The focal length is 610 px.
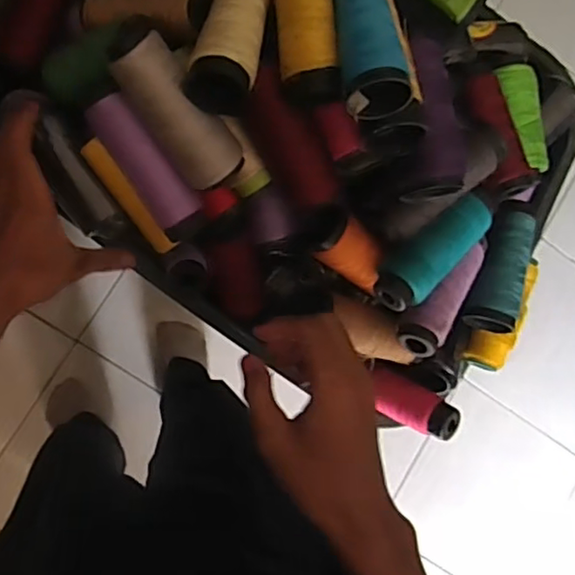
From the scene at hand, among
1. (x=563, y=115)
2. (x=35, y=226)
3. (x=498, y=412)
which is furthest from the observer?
(x=498, y=412)

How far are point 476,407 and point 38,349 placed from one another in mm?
1025

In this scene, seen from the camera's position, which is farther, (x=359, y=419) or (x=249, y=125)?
(x=249, y=125)

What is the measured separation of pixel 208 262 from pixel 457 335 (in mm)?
247

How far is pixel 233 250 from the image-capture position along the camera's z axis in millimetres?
525

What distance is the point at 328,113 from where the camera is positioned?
0.426m

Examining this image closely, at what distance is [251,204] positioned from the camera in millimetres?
505

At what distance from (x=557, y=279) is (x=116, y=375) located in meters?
1.098

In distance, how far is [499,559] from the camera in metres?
1.627

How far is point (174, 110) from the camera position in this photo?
0.377 meters

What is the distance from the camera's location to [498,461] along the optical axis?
5.190 feet

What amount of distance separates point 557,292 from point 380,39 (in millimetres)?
1379

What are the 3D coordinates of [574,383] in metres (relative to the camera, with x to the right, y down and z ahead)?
(0.692, 0.231, 1.581)

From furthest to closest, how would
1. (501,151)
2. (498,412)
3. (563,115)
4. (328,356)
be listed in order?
(498,412), (563,115), (501,151), (328,356)

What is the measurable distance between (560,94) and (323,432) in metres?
0.433

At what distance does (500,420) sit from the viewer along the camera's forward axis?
155.1 cm

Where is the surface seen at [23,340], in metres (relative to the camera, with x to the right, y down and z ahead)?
(-0.548, 0.109, 1.216)

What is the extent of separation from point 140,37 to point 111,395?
100.6 centimetres

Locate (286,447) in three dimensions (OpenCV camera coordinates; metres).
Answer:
(-0.002, 0.093, 0.363)

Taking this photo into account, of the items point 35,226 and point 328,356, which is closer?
point 328,356

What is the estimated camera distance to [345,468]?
0.361 meters

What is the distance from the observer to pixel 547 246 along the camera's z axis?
5.196ft

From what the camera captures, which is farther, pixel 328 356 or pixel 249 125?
pixel 249 125
